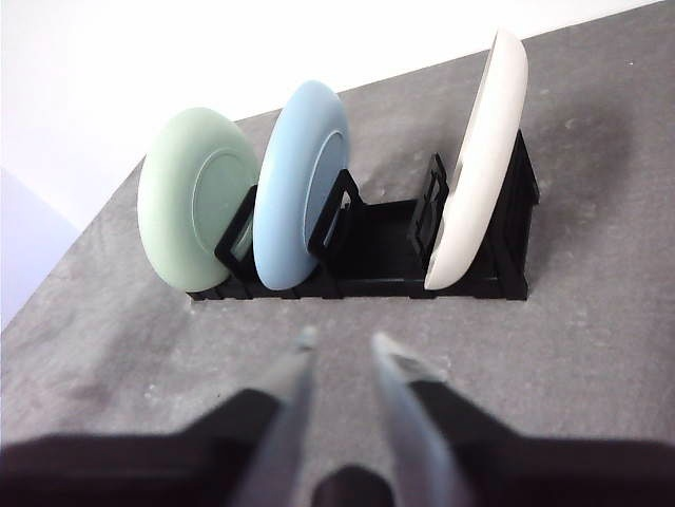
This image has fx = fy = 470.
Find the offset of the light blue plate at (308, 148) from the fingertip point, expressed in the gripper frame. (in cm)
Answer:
Left: 2.9cm, up: 1.2cm, forward: 26.9cm
